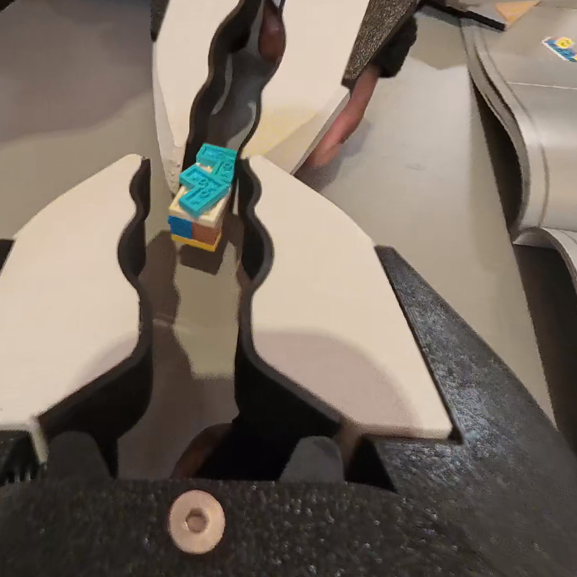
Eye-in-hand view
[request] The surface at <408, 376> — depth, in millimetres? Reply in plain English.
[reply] Its depth is about 79 mm.
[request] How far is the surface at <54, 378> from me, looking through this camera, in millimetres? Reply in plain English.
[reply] Close to 67 mm.
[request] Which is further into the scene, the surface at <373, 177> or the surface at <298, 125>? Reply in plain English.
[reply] The surface at <373, 177>, I'd say.
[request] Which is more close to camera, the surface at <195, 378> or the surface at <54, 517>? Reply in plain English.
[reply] The surface at <54, 517> is nearer.
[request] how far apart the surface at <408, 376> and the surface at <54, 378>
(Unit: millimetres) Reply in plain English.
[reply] Around 52 mm.
